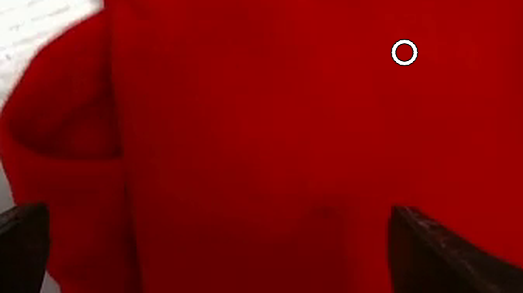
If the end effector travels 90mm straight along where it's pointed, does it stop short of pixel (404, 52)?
No.
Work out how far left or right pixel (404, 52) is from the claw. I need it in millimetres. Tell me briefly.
Taken left-right from the claw, pixel (404, 52) is located 55mm right.
